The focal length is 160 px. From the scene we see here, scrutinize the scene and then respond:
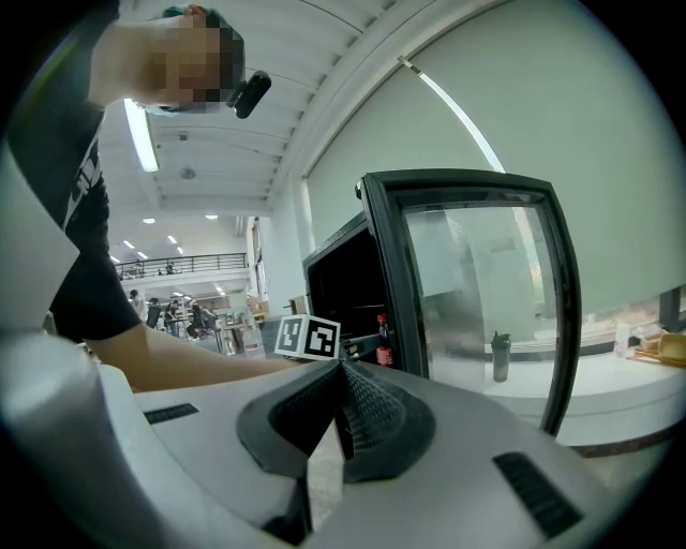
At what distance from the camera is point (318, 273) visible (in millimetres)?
507

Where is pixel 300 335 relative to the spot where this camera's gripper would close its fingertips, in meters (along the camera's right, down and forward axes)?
(-0.054, 0.031, 0.117)

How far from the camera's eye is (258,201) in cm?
270.1

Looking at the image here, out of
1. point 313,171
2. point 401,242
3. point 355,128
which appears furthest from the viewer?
point 313,171

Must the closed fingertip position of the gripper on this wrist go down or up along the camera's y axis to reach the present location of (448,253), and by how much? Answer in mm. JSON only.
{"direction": "up", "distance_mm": 84}

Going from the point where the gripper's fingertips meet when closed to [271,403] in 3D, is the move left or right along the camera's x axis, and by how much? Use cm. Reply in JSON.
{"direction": "left", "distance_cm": 2.3}

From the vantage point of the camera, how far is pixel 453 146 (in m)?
0.655

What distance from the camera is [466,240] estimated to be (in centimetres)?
19.1

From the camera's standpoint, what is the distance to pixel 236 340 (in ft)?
8.329

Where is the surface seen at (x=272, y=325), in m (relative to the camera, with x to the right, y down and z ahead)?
(-0.694, 0.478, 1.495)

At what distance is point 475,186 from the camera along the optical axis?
0.163m

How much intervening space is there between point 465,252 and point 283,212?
2.492m

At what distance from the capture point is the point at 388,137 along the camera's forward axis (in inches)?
38.64

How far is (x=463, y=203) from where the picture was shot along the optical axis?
0.182m

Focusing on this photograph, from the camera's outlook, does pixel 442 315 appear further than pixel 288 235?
No

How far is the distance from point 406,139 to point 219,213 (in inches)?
117.60

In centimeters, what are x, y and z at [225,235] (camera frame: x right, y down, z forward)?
(-327.1, -117.7, 385.8)

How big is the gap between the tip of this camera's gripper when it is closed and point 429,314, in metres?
0.134

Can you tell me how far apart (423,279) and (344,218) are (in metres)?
1.420

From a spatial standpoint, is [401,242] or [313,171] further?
[313,171]

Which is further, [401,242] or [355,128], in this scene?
[355,128]

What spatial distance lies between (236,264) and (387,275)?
15.882ft

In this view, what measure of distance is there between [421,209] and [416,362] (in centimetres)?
18.3

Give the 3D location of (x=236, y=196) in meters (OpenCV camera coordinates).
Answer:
(-1.920, -1.459, 2.427)

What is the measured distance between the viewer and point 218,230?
147.81 inches

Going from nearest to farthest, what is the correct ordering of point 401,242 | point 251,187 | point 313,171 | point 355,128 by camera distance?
1. point 401,242
2. point 355,128
3. point 313,171
4. point 251,187

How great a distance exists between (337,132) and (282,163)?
99.1 centimetres
